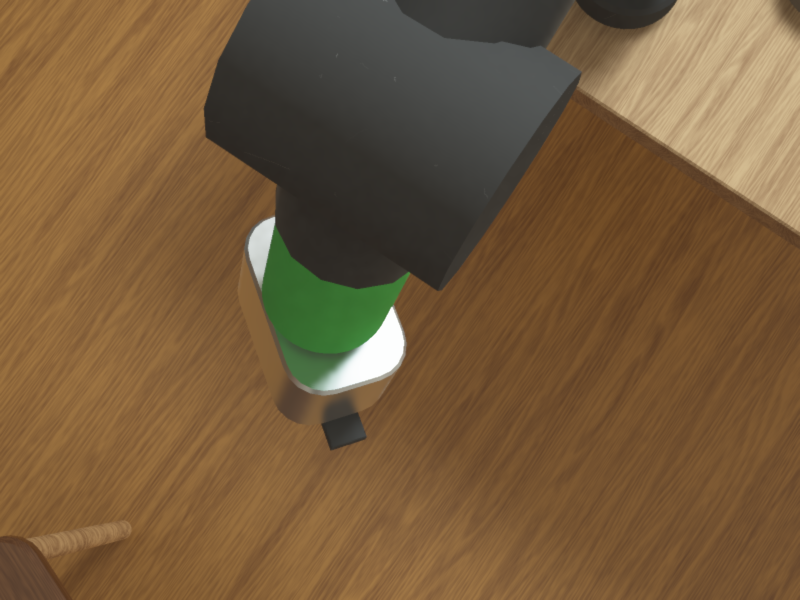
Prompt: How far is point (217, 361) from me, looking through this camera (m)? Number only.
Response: 1.62

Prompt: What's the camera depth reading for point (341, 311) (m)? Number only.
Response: 0.40

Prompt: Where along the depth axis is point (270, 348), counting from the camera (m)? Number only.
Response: 0.46

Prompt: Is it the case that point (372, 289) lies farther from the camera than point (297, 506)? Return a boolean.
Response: false

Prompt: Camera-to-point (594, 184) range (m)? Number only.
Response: 1.67

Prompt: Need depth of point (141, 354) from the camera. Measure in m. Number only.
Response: 1.63

